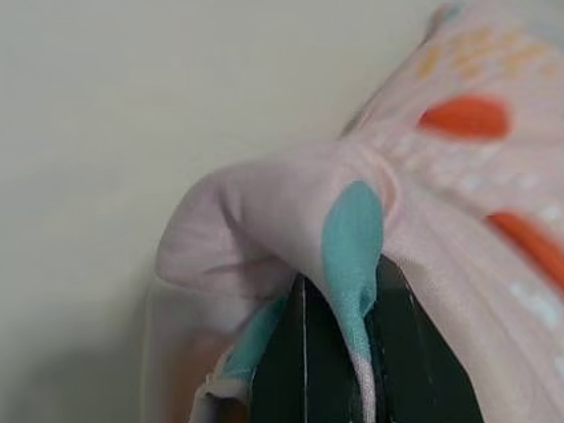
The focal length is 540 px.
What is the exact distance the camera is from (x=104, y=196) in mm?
329

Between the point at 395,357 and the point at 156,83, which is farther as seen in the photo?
the point at 156,83

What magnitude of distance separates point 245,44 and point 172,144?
5.35 inches

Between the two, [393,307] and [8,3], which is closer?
[393,307]

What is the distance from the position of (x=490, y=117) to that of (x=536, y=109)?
45mm

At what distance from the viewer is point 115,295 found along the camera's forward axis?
0.297m

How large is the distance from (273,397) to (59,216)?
27.3 cm

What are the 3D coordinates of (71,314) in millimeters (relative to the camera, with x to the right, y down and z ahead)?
(-108, 53, 284)

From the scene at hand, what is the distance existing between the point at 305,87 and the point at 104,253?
224 mm

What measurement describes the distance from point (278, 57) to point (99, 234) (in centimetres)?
22.9

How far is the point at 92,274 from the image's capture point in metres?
0.300

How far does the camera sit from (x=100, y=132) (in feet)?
1.167

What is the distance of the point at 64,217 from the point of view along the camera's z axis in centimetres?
31.3

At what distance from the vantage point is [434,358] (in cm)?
7.5

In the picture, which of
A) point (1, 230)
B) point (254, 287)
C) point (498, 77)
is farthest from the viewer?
point (498, 77)

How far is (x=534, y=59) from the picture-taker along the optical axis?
415 millimetres

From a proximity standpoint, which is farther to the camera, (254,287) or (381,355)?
(254,287)

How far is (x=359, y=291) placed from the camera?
0.080 m

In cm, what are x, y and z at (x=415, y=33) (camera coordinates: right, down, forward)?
(13.9, -18.5, 55.7)

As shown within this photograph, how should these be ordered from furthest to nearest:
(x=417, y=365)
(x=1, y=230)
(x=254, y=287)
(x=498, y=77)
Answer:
(x=498, y=77)
(x=1, y=230)
(x=254, y=287)
(x=417, y=365)

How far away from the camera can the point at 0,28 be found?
378mm

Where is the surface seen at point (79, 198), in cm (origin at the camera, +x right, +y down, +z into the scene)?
(-11.9, -0.7, 32.2)

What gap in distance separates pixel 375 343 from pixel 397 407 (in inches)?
0.40
